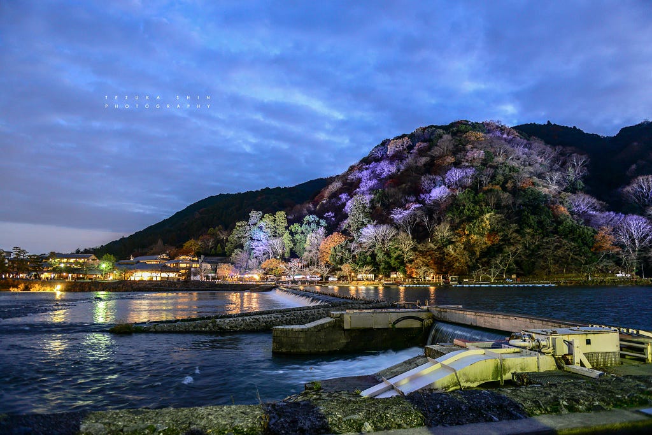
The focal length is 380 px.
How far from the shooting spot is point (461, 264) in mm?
69438

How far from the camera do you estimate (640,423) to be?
3842 mm

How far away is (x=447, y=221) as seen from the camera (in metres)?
74.2

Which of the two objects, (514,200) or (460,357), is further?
(514,200)

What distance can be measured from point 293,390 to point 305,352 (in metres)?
4.50

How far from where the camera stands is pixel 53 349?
59.8 feet

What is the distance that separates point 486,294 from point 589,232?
34436 mm

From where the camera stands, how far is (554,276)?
6644 centimetres

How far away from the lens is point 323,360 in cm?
1566

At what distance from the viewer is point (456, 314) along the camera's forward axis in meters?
16.9

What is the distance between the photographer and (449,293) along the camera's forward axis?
5056 centimetres

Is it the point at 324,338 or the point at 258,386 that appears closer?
the point at 258,386

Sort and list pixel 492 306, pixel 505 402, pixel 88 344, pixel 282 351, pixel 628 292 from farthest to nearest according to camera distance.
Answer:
pixel 628 292
pixel 492 306
pixel 88 344
pixel 282 351
pixel 505 402

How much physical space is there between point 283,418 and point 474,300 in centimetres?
4009

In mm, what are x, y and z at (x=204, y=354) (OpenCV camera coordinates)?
(-5490, 6164, 17188)

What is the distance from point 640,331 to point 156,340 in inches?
809

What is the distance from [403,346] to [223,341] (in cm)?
949

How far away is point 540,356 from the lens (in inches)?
301

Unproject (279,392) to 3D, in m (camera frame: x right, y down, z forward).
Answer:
(-1.45, 5.41, 11.83)

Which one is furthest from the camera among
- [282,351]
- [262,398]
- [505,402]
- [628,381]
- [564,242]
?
[564,242]

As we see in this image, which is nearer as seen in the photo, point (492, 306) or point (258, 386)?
point (258, 386)

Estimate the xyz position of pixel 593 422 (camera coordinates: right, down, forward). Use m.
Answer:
(2.66, 2.04, 3.80)

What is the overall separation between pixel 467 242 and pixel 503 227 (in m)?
6.86
